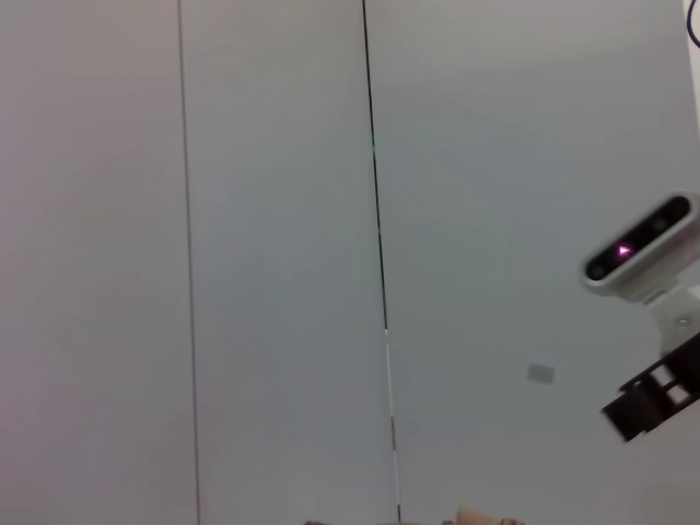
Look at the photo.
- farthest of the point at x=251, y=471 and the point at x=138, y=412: The point at x=251, y=471.
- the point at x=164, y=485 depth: 52.5 cm.
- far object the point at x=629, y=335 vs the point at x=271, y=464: The point at x=629, y=335.
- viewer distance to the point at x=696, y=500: 76.0 cm.
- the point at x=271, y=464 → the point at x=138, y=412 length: 19.0 cm.
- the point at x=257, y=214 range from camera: 68.3 cm.
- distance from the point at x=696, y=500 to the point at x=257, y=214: 58.7 cm.
